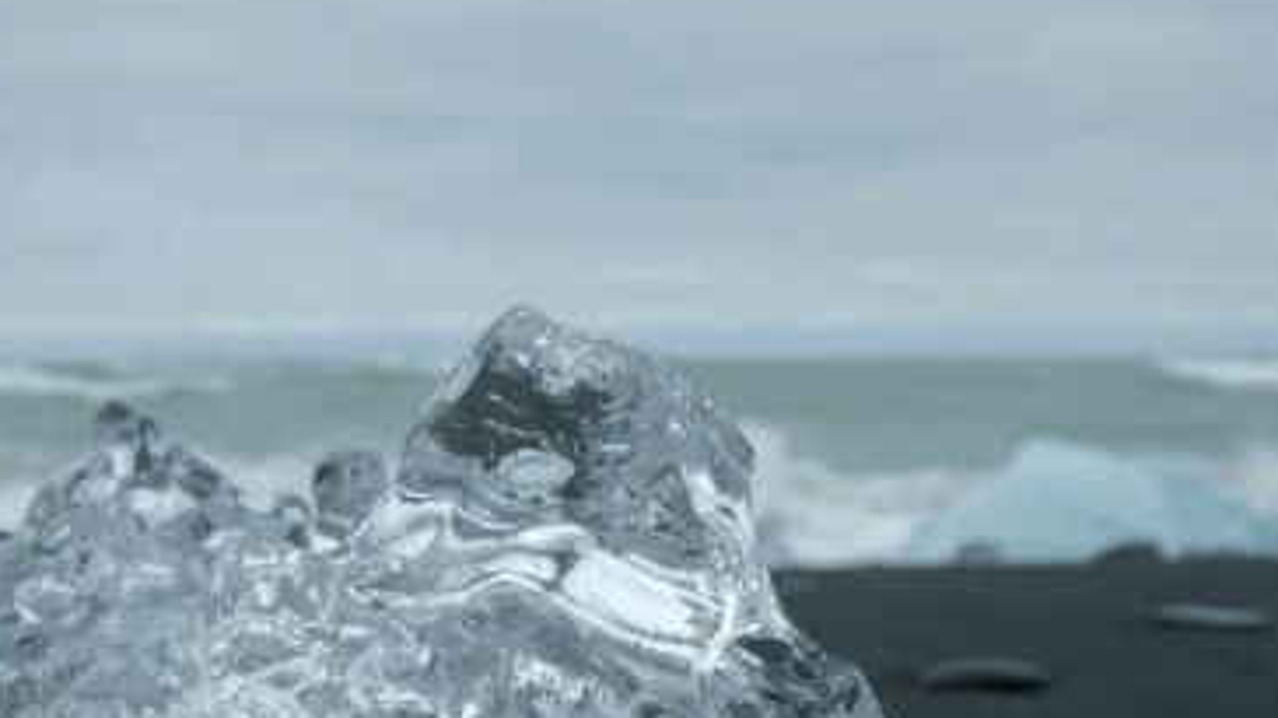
I'd like the distance from the camera to the small ice fragment at (985, 674). Report lengths in metres. Tell me briefly.
Looks like 3.8m.

